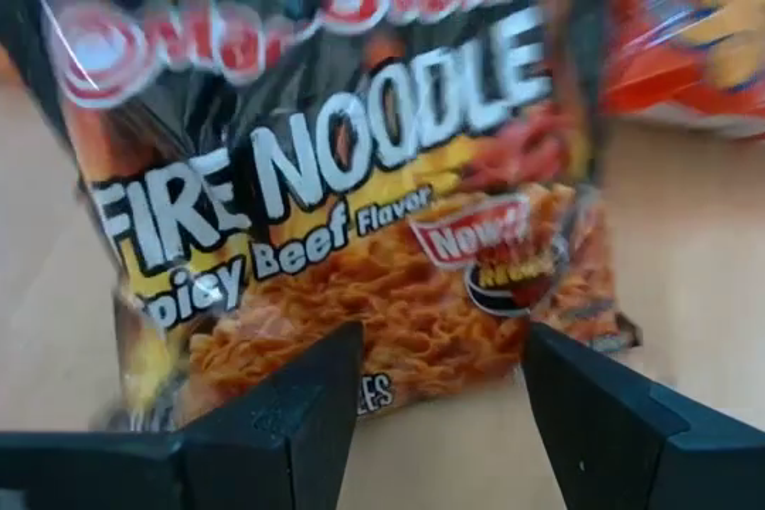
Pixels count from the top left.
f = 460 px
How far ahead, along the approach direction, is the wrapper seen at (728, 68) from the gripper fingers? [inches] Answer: About 1.7 inches.
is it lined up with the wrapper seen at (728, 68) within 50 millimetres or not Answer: No.
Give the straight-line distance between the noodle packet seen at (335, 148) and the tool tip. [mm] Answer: About 50 millimetres.
